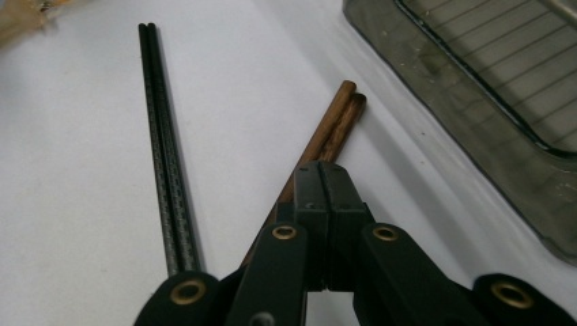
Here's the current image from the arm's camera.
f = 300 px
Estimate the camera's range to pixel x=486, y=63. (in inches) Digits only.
5.3
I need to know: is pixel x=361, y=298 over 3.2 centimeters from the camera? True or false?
true
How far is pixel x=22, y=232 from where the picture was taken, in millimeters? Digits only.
124
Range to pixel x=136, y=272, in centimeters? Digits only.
11.3
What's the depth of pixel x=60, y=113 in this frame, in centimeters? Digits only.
14.5
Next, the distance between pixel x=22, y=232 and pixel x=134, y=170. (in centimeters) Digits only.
5.1
